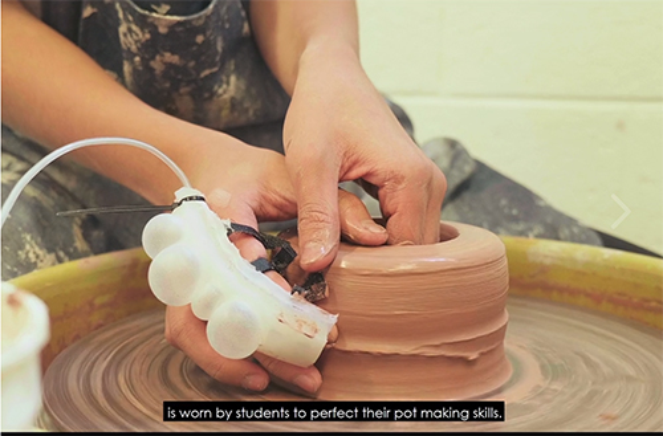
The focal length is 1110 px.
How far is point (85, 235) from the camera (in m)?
1.051
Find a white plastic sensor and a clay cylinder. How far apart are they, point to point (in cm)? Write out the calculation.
White plastic sensor: pixel (228, 288), depth ≈ 72.8 cm
Clay cylinder: pixel (418, 320), depth ≈ 76.7 cm
Difference across the image ≈ 12.9 cm
Depth difference = 76.7 - 72.8 = 3.9 cm
Straight-line distance = √(difference across the image² + depth difference²) = √(12.9² + 3.9²) = 13.5 cm
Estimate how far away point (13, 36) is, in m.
1.020
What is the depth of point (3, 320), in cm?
71.8
